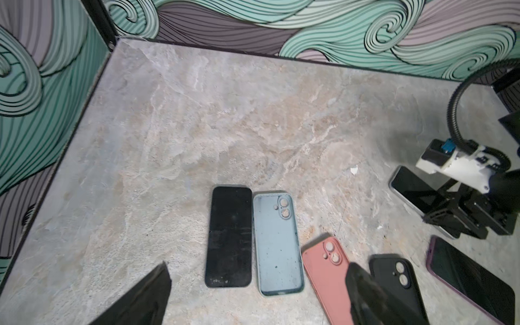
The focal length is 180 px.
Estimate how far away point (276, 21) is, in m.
0.469
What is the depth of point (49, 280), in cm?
25.2
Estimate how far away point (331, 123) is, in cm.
43.7
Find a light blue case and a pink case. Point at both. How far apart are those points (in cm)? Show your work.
Light blue case: at (279, 255), depth ≈ 30.2 cm
Pink case: at (327, 274), depth ≈ 30.1 cm
Offset in the image plane ≈ 8.6 cm
Depth offset = 30.2 - 30.1 = 0.1 cm
Total distance = sqrt(offset in the image plane^2 + depth offset^2) = sqrt(8.6^2 + 0.1^2) = 8.6 cm
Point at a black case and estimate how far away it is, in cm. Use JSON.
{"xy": [382, 264], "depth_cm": 31.8}
